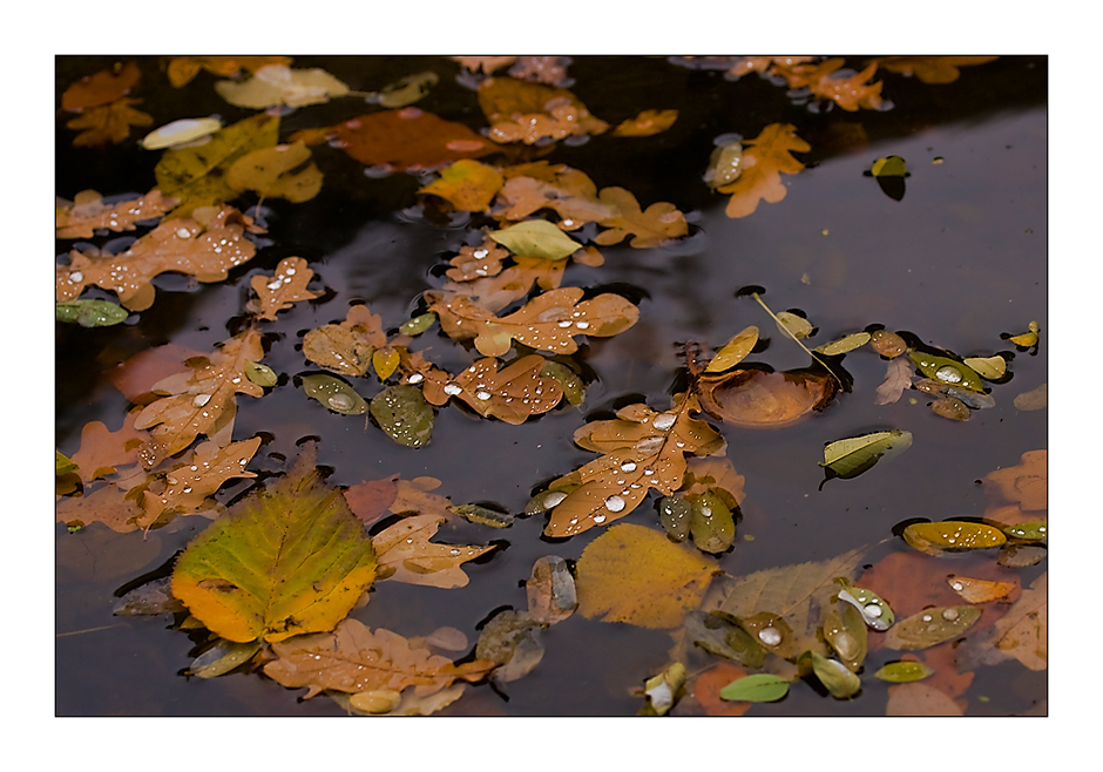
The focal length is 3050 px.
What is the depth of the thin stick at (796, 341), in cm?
129.5
